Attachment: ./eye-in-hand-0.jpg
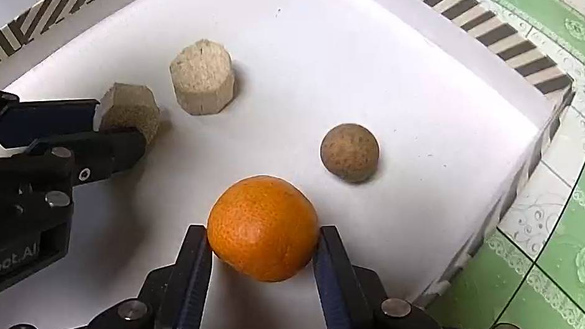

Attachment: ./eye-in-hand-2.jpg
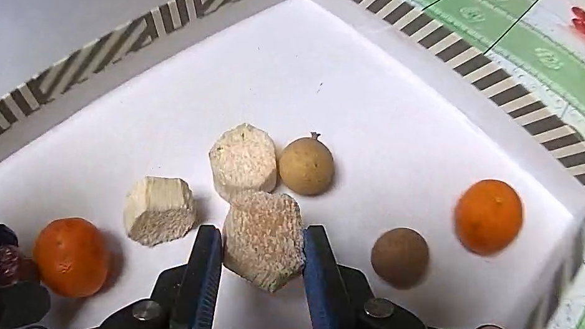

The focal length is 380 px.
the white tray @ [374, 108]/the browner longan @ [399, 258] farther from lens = white tray
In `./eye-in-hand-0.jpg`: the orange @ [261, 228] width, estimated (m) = 0.033
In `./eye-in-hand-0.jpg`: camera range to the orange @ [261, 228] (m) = 0.104
